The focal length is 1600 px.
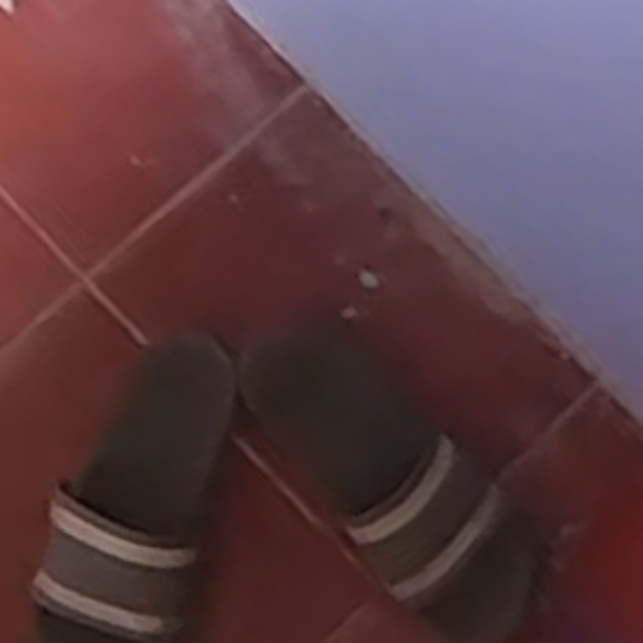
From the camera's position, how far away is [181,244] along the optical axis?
1.229 metres

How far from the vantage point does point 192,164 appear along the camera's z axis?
125.5 cm

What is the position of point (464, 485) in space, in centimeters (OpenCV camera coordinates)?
(10.3, 11.9, 115.6)

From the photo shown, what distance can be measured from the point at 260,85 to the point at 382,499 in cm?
33.6

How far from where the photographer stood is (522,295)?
1210 millimetres

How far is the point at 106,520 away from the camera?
3.693 ft

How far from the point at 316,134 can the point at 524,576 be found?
1.209 feet

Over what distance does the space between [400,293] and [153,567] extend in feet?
0.938

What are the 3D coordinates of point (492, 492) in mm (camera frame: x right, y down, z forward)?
(124, 124, 1159)

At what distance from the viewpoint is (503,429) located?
3.881 ft

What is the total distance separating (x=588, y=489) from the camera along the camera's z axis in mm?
1174

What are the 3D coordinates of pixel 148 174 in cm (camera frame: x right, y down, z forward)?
(-13.6, -11.5, 125.3)

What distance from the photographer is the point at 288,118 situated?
1229 mm

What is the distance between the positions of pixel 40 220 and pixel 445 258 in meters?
0.316

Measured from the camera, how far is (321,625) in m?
1.152

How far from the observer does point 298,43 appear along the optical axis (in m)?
1.226

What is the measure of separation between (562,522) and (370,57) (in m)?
0.375
